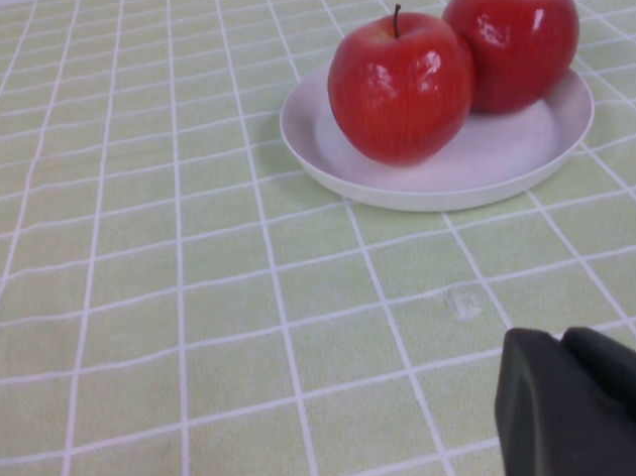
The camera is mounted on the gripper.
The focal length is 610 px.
What is the depth value of the white plate @ <483, 167>? (in cm)
34.9 cm
Estimate how far from the lens the apples @ <401, 86> is. (in cm)
30.5 cm
Calculate the distance from the white plate @ <483, 167> to the apples @ <401, 86>. (in cm)
7.7 cm
